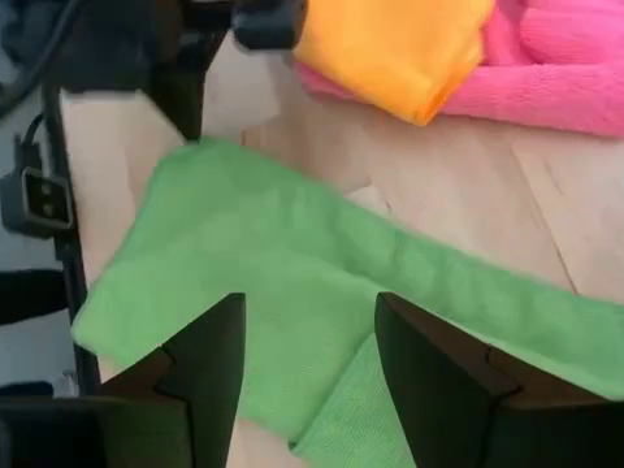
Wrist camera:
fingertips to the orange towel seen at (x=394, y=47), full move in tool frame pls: right: 63 millimetres, up: 74 millimetres, forward: 197 millimetres
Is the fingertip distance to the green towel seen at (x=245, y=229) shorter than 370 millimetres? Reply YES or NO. YES
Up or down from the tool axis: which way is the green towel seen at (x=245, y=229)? down
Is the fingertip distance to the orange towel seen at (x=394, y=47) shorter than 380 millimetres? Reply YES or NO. YES
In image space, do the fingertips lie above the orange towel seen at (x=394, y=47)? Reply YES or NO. NO
